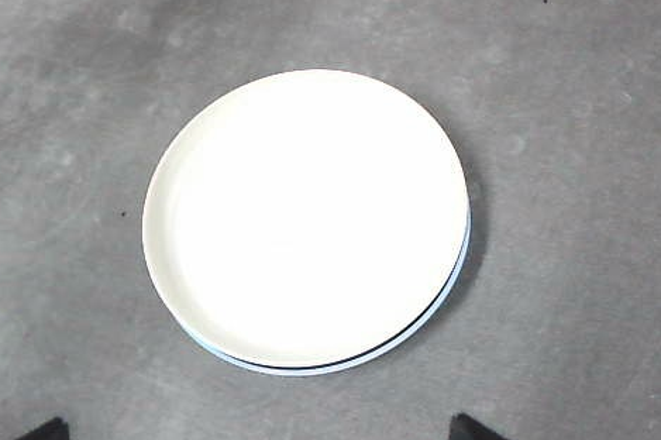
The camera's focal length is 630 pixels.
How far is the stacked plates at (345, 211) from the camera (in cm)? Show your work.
Actual size ≈ 20.8 cm
Edges: (148, 268), (464, 177)
Size in the image = √((464 − 148)² + (268 − 177)²) = 329 px
Depth = focal length × actual size ÷ size in the image = 630 × 20.8 ÷ 329 = 39.8 cm
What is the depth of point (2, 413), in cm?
42.3
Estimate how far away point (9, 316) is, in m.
0.455
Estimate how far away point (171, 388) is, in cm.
40.2
